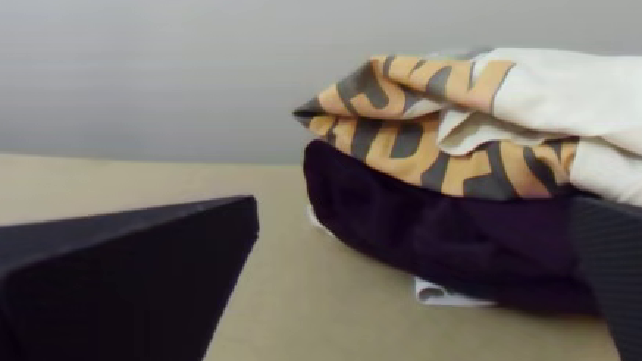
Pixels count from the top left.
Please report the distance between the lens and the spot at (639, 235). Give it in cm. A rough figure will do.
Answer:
7 cm
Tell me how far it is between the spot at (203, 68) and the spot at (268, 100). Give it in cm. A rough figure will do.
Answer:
10 cm
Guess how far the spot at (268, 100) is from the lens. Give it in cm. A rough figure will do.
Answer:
69 cm
